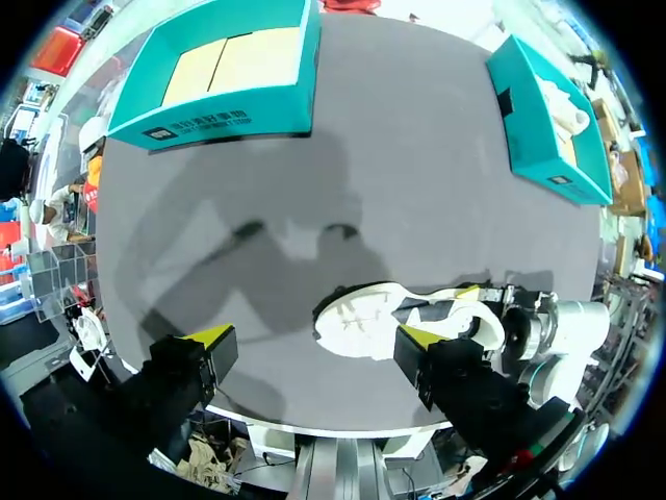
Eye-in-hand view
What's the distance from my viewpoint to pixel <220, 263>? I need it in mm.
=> 355 mm
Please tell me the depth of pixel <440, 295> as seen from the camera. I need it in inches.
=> 13.0 in
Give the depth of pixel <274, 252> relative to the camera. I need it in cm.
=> 34.7 cm
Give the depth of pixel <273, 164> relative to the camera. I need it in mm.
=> 330 mm
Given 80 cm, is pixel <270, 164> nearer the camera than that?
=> Yes
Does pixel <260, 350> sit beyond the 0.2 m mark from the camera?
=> Yes
